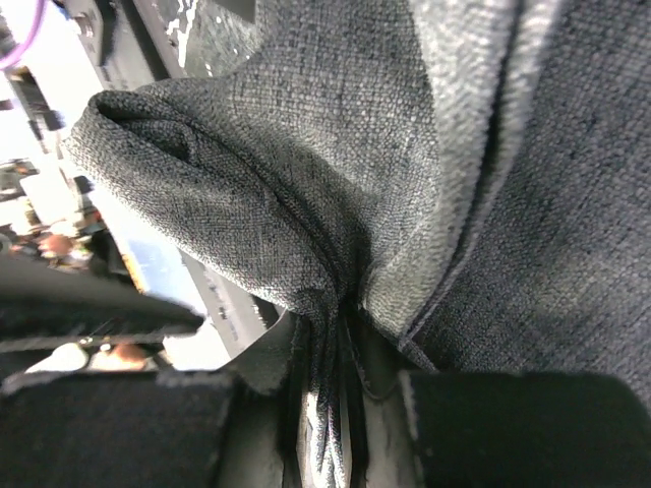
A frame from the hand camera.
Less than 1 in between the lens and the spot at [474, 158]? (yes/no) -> no
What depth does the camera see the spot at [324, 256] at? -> 11.5 cm or so.
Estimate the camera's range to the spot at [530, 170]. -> 7.9 cm.
